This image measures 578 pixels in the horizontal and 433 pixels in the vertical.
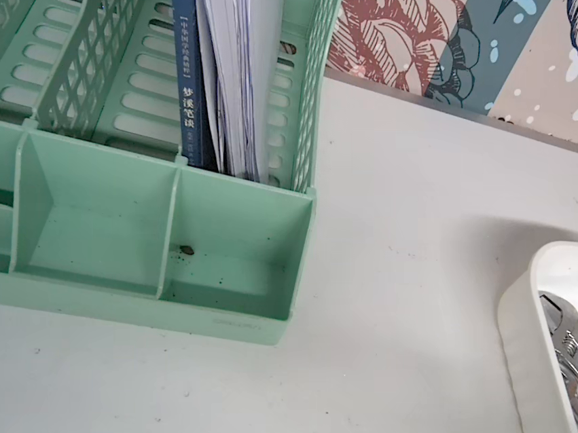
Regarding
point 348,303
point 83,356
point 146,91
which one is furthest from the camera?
point 146,91

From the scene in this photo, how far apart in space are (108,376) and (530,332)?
30.4cm

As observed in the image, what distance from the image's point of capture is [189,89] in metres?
0.253

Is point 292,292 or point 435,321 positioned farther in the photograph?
point 435,321

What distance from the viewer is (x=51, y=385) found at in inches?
11.45

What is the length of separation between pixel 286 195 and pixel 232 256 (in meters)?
0.087

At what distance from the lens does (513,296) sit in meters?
0.358

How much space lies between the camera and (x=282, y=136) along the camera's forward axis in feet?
1.432

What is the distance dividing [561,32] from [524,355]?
354mm

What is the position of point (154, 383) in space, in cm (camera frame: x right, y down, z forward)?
(-8.6, 10.3, 30.2)

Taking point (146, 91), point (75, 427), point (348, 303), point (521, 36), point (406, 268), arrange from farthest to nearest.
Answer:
point (521, 36) → point (146, 91) → point (406, 268) → point (348, 303) → point (75, 427)

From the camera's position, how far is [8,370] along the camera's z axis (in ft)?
0.956

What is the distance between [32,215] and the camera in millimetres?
299

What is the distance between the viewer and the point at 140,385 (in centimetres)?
30.0

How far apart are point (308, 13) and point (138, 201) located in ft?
0.919

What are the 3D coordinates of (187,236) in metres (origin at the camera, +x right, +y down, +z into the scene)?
(-0.071, 0.016, 0.342)

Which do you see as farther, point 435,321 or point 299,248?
point 435,321

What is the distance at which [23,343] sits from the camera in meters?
0.301

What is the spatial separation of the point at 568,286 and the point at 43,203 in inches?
16.80

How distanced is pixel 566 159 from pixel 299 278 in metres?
0.413

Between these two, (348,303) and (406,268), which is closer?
(348,303)

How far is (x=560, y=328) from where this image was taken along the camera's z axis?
37.9 centimetres

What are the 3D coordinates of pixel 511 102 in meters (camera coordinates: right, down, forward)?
(0.277, -0.131, 0.556)
